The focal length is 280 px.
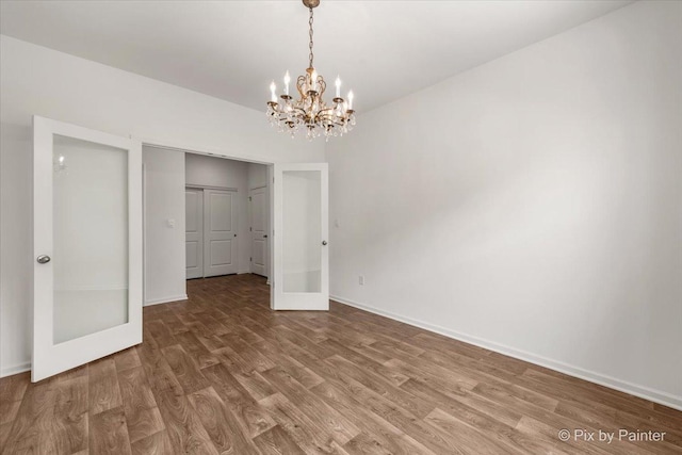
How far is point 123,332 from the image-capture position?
8.93 ft

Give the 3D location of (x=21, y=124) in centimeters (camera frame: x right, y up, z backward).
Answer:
(-279, 90, -243)

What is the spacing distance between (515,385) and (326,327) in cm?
193

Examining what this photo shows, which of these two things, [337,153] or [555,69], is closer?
[555,69]

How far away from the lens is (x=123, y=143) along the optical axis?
2762 mm

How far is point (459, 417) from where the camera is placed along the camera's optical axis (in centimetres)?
181

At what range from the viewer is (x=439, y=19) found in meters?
2.21

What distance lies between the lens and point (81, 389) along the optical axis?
6.82 feet

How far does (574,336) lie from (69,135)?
4.61 meters

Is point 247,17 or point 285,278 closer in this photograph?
point 247,17

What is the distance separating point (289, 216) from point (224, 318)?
163 cm

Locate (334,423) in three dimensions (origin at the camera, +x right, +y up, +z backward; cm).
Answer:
(-4, -123, -174)

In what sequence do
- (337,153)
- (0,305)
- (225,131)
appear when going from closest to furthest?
(0,305) < (225,131) < (337,153)

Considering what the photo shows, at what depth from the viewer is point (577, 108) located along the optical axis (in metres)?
2.29

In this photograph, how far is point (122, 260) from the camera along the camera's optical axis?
2846mm

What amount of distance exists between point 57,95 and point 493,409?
4.49 metres

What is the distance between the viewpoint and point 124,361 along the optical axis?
2.50 m

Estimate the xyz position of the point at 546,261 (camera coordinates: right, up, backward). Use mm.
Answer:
(1823, -303, -2469)

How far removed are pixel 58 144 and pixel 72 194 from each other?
440mm

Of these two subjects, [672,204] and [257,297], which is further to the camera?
[257,297]

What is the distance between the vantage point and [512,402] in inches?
77.5

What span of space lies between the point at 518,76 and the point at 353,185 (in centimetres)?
234

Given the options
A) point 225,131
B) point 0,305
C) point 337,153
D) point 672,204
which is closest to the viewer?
point 672,204
